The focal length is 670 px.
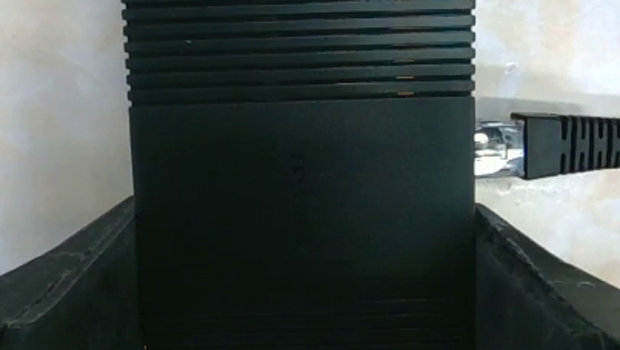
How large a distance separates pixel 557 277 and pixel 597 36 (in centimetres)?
7.1

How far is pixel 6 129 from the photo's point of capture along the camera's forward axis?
5.95 inches

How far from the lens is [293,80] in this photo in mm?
123

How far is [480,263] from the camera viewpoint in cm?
13.1

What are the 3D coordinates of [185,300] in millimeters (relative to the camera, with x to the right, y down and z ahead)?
(-24, 24, 131)

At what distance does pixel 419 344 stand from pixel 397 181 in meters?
0.03

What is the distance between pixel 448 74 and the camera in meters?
0.12

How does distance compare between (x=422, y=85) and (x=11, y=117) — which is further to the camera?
(x=11, y=117)

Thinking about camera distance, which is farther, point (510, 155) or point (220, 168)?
point (510, 155)

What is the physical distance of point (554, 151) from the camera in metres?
0.15

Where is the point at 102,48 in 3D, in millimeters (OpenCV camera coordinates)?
(-47, -29, 148)

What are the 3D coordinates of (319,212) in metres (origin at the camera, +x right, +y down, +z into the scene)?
(0.002, 0.007, 0.127)

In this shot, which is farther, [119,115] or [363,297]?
[119,115]

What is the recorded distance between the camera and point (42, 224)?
0.15m

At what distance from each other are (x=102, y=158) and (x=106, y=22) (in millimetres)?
31

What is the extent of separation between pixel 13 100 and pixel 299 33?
2.85 inches

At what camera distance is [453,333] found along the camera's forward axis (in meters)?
0.13

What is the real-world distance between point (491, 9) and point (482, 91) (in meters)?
0.02

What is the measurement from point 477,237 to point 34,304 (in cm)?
8.3

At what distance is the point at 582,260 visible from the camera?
15.7 cm

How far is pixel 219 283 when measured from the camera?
13.0 cm
